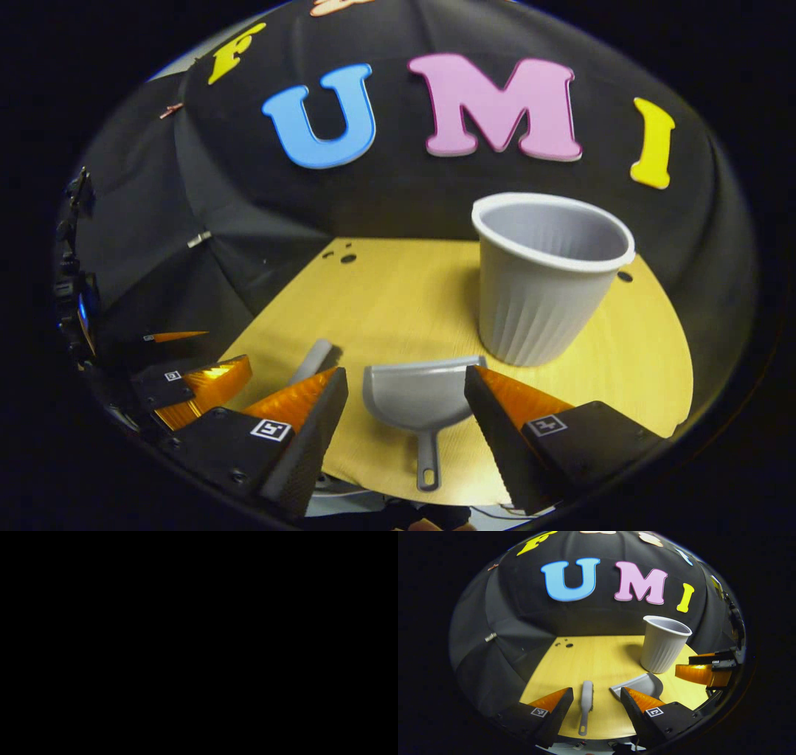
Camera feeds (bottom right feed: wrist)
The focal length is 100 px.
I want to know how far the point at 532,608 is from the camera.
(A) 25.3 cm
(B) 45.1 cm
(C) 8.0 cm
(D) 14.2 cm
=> (B) 45.1 cm
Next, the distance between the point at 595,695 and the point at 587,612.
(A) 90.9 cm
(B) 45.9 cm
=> (B) 45.9 cm
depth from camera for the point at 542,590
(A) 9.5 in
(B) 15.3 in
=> (B) 15.3 in
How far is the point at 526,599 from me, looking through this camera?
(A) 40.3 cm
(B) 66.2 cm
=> (A) 40.3 cm
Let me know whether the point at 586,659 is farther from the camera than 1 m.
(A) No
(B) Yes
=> (A) No
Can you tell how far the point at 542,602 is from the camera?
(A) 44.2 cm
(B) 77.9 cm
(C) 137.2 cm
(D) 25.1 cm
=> (A) 44.2 cm
